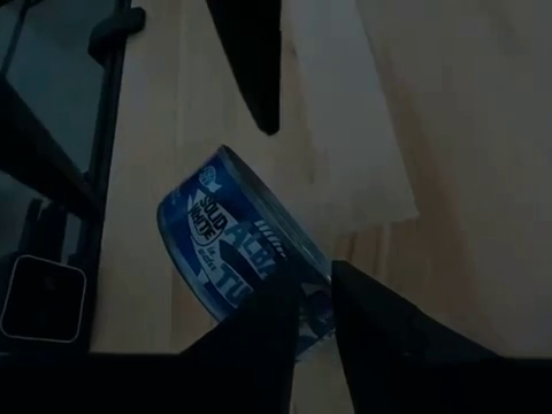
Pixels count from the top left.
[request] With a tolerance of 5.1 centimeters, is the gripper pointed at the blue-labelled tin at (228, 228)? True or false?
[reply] true
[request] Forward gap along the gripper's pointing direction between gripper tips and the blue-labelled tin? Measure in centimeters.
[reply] about 0.8 centimeters
